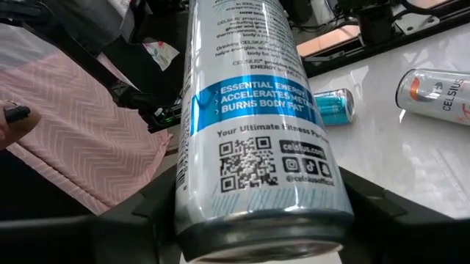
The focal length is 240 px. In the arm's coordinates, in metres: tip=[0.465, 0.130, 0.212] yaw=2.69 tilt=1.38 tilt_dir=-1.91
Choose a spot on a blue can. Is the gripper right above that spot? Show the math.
Blue can: pixel (335, 101)
Where the gripper would land: (256, 171)
Offset right in the image ≈ 0.082 m
Offset up in the image ≈ 0.233 m
Image right, in the arm's axes = (cos(yaw), sin(yaw)) = (cos(2.69), sin(2.69)) = (-0.900, 0.436)
Image up, in the arm's axes = (-sin(yaw), cos(yaw)) = (-0.436, -0.900)
Move = offset right * image right + offset up * image up = 0.082 * (-0.900, 0.436) + 0.233 * (-0.436, -0.900) = (-0.175, -0.174) m
Target = tip + move = (0.465, 0.130) + (-0.175, -0.174) = (0.290, -0.044) m
Length of the move = sqrt((-0.175)^2 + (-0.174)^2) = 0.247 m
Lined up (within 0.02 m)? 0.247 >= 0.02, so no
